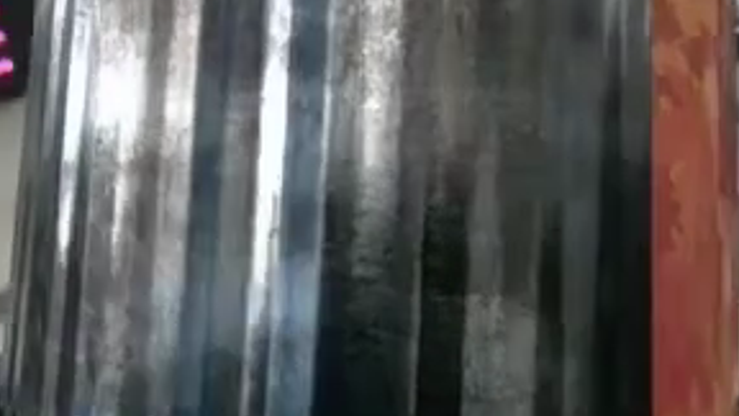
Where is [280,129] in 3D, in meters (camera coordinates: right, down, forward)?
(-0.007, -0.006, 0.066)

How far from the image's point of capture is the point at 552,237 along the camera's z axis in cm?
6.8

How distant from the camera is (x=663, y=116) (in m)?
0.074

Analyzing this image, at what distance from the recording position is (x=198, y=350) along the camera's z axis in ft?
0.215

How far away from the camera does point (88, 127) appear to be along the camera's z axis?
0.238 feet

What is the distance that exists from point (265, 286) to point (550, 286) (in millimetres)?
22

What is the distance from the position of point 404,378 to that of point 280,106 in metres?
0.023

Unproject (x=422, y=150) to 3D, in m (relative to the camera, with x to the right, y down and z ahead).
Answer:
(0.004, -0.004, 0.065)

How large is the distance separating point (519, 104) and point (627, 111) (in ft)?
0.034

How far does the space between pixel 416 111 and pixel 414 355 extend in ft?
0.061

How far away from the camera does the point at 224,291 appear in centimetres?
6.6

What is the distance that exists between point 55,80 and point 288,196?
1.12 inches

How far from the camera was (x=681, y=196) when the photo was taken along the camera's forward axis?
0.075m

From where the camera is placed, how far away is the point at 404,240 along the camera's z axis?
0.211ft

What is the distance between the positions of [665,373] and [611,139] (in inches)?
0.78

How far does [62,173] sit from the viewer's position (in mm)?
74

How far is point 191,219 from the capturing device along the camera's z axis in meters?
0.067

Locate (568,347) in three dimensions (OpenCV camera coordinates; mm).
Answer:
(15, 11, 67)
